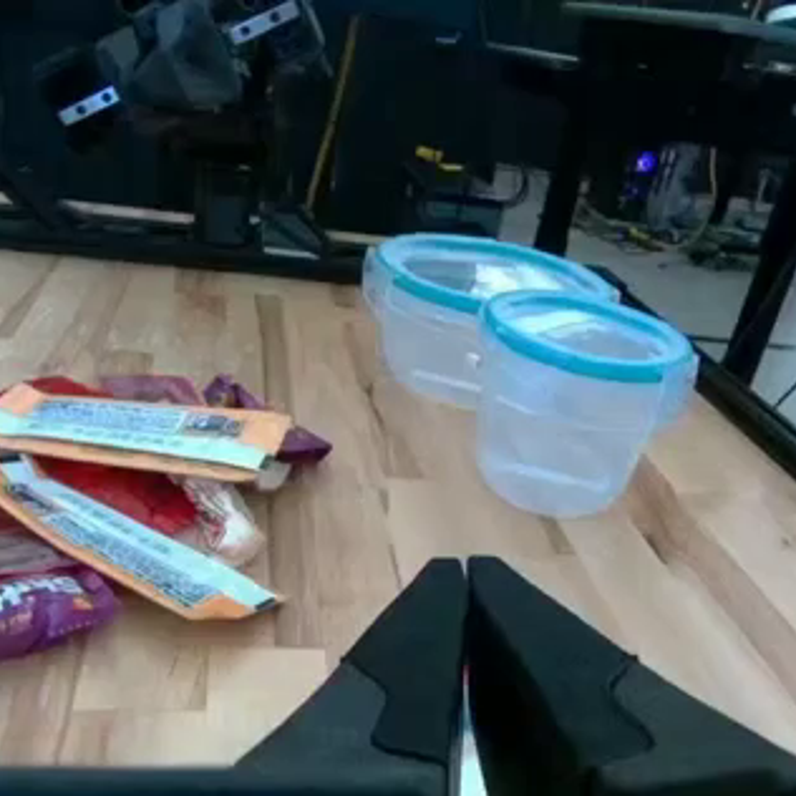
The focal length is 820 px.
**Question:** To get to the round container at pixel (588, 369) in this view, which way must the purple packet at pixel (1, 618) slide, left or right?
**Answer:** right

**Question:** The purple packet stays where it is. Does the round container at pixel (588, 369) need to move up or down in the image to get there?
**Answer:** down

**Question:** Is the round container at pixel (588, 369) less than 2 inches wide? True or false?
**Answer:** false

